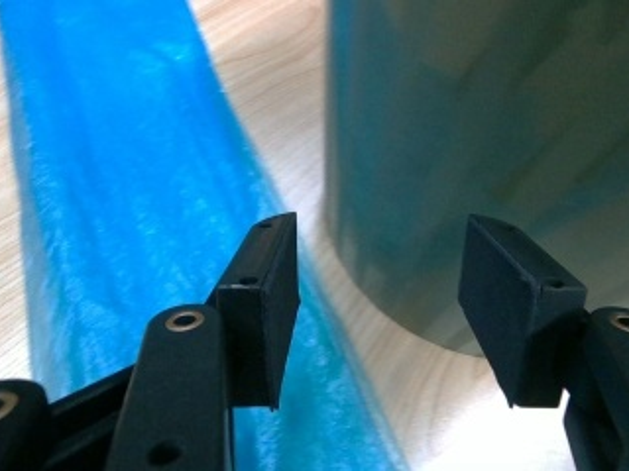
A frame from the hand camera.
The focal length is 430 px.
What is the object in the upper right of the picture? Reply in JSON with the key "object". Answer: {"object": "shiny grey rounded container or cylinder"}
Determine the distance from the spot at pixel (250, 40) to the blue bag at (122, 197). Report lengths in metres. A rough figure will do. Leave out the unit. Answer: 0.15
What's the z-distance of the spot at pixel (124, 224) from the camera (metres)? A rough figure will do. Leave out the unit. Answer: 0.21
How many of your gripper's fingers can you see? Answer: Two fingers
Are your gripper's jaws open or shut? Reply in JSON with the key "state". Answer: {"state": "open"}
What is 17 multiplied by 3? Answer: 51
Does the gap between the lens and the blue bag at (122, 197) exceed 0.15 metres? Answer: Yes
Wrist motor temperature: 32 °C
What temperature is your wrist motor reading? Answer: My wrist motor is reading 32 °C.
